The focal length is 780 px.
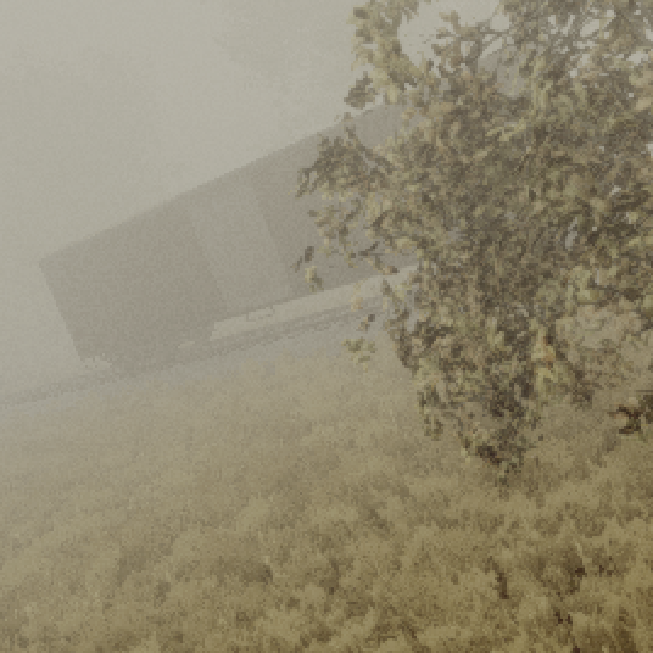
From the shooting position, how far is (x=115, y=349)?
27.3 meters

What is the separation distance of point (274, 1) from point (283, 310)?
1588 centimetres

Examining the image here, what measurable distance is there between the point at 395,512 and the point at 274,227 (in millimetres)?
13183

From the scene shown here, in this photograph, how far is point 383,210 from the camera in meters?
8.08

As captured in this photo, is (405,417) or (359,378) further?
(359,378)

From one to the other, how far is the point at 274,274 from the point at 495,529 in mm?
19438

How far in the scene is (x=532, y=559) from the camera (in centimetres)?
677

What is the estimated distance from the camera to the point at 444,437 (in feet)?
32.6

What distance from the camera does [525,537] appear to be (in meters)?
7.01

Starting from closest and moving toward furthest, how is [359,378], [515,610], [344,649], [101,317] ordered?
[515,610], [344,649], [359,378], [101,317]

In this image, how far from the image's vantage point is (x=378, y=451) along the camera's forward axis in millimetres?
10617

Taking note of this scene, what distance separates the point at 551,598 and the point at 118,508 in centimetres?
970

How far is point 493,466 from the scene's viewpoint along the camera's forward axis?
841 cm

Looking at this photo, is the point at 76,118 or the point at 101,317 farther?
the point at 76,118

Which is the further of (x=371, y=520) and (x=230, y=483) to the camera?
(x=230, y=483)

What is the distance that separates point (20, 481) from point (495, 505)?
48.9 feet

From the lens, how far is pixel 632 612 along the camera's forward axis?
515 cm

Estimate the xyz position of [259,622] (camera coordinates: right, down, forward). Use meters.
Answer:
(-0.51, 2.53, 7.04)

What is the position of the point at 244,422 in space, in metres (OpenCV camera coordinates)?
(-1.44, 1.82, 15.62)

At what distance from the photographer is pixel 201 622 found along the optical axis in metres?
8.06

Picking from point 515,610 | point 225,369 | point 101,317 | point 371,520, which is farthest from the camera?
point 101,317
